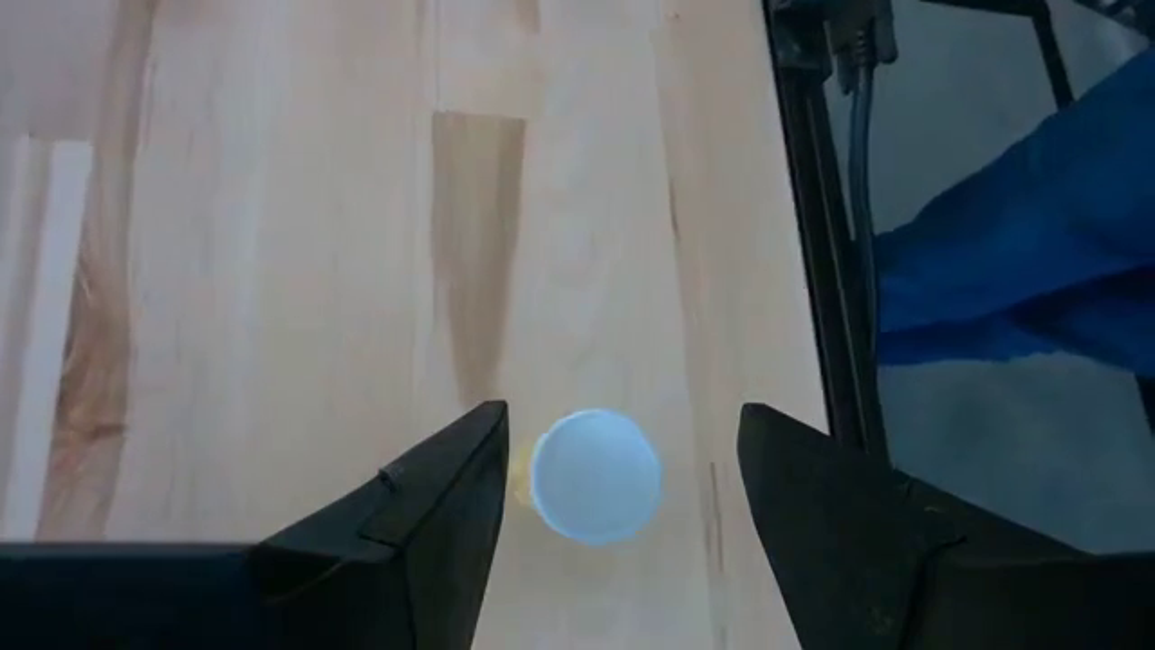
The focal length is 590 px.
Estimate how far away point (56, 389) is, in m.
0.150
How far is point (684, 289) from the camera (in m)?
0.201
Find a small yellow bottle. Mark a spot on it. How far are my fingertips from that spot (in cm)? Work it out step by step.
Where the fingertips would meet: pixel (636, 433), depth ≈ 11.0 cm
Small yellow bottle: pixel (587, 477), depth ≈ 11.2 cm
Forward = object depth − fingertip depth = 11.2 − 11.0 = 0.2 cm
Right of the fingertips ≈ -0.9 cm
Down from the fingertips ≈ 0.9 cm
Distance = √(forward² + right² + down²) = √(0.2² + (-0.9)² + 0.9²) = 1.3 cm
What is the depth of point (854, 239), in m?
0.220
